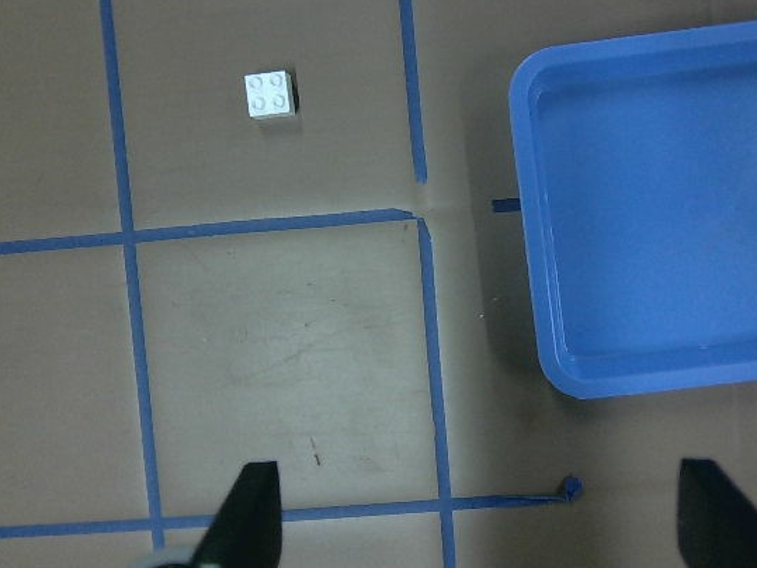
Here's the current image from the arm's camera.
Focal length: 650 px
Operator: Relative to the hand, does the blue tray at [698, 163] fall on the left or right?
Robot: right
Operator: Find how much the blue tray is above or below the end effector axis, per the wrist camera.
Robot: up: 7.2 cm
